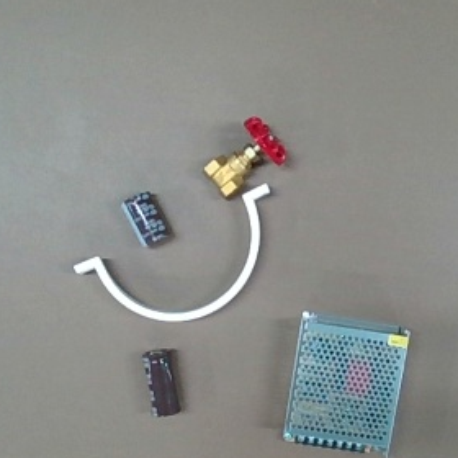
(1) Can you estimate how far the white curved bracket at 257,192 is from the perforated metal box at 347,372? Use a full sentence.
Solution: In the real scene, the perforated metal box at 347,372 and the white curved bracket at 257,192 are separated by 7.4 inches, point to point.
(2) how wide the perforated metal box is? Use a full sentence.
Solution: To fit around the perforated metal box, the fingers should spread 3.9 inches.
